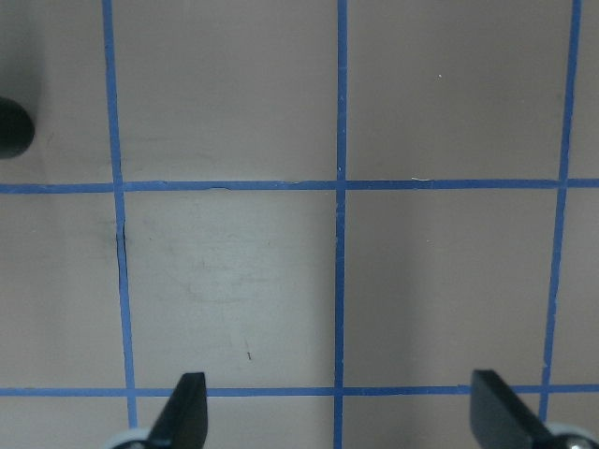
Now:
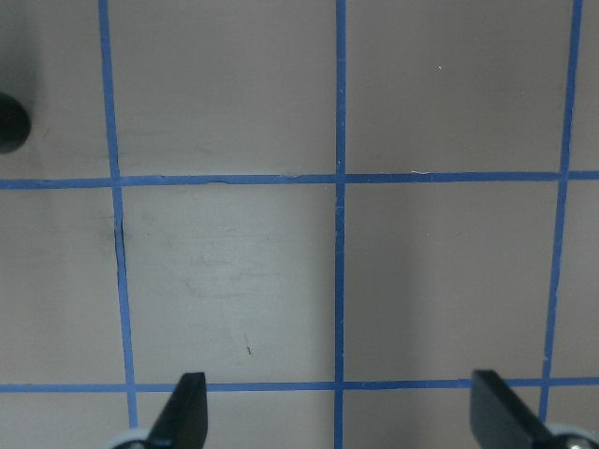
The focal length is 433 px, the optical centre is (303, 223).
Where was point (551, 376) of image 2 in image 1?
[551, 383]
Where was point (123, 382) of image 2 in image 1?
[123, 386]
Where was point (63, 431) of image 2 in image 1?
[63, 435]
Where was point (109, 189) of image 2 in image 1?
[112, 194]
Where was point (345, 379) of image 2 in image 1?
[345, 385]
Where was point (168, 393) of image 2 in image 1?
[168, 396]
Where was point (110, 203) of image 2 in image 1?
[113, 208]
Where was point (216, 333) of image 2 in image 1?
[217, 338]
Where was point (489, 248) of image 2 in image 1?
[489, 255]
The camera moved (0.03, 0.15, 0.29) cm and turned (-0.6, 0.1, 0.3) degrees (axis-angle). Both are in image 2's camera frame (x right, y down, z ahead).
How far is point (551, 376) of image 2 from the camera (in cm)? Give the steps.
Match in image 1: (551, 383)
Lens distortion: small
With the camera's turn undone = (551, 383) rotated by (0.6, -0.1, -0.3) degrees = (550, 376)
Parallax in x = 550 - 551 = -1 px, too small to triangulate
Estimated depth: about 49.9 cm
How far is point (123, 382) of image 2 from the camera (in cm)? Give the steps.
Match in image 1: (123, 386)
Lens distortion: small
With the camera's turn undone = (123, 386) rotated by (0.6, -0.1, -0.3) degrees = (124, 382)
Parallax in x = 124 - 123 = 1 px, too small to triangulate
Estimated depth: about 49.6 cm
